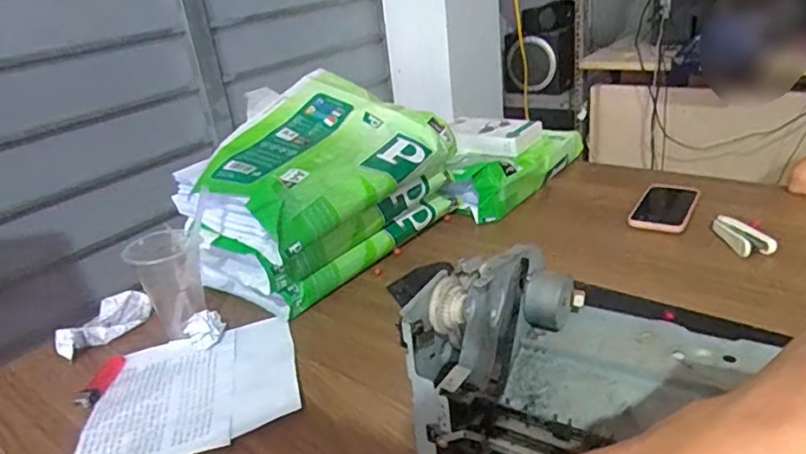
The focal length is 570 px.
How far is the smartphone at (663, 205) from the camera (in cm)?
88.7
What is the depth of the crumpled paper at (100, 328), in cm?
73.9
